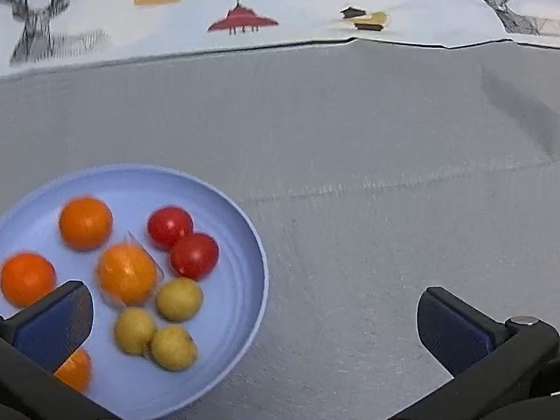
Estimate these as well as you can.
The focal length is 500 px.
The small yellow fruit located at [180, 297] stays where it is. Does the light blue plate located at [132, 388] need to move up or down in the image to get there?
up
To get to the red tomato located at [195, 255], what vertical direction in the photo does the light blue plate located at [132, 388] need to move in?
up
Is the width of the red tomato located at [195, 255] larger than 2 centimeters? Return a boolean.
true
